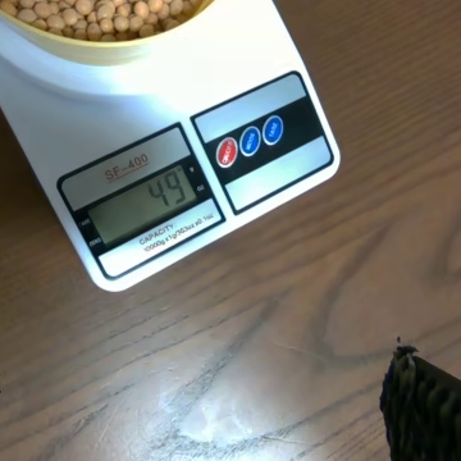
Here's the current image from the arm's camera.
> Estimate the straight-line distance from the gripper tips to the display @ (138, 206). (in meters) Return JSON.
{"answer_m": 0.121}
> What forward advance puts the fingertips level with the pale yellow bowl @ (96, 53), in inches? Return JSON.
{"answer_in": 4.2}
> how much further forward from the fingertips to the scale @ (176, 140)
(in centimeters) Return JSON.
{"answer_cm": 13.5}
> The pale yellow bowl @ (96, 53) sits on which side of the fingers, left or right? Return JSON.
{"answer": "left"}
